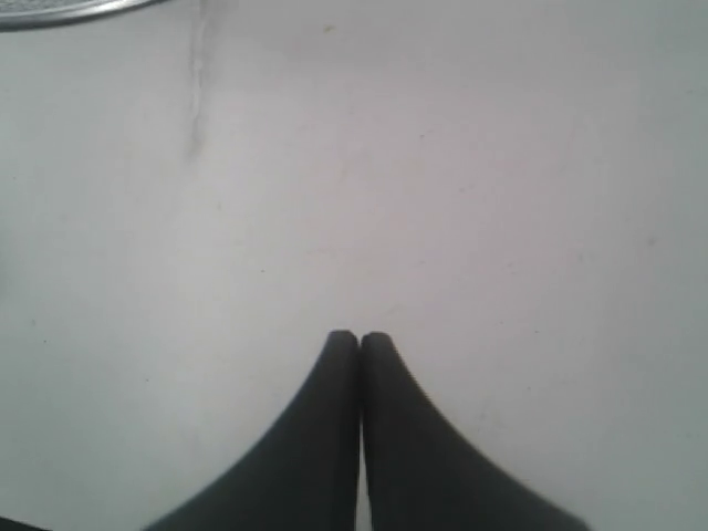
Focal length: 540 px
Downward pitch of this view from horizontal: 74°
